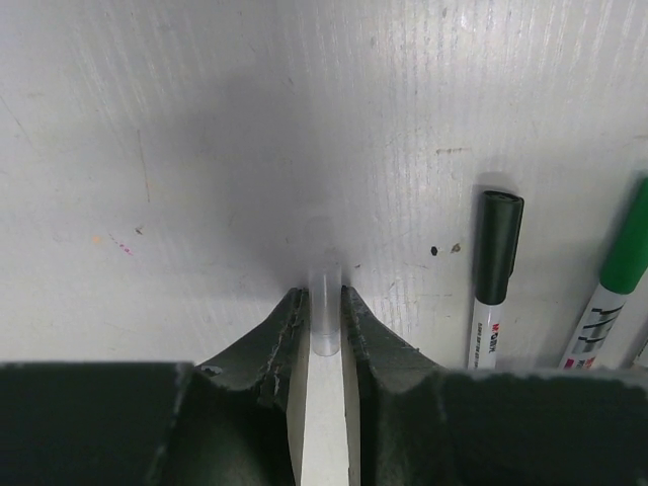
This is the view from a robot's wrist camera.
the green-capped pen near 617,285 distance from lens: 13.9 cm
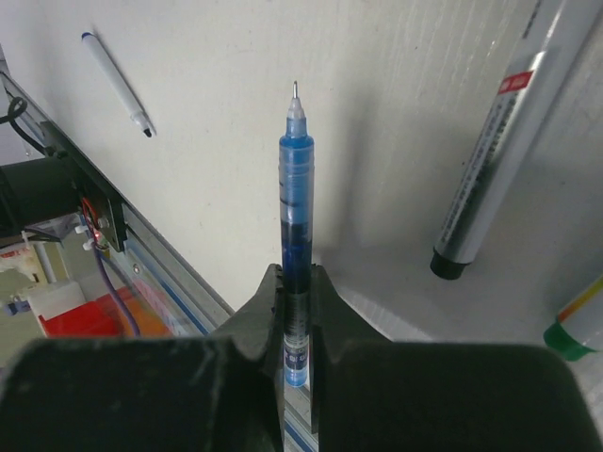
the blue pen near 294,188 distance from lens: 9.9 cm
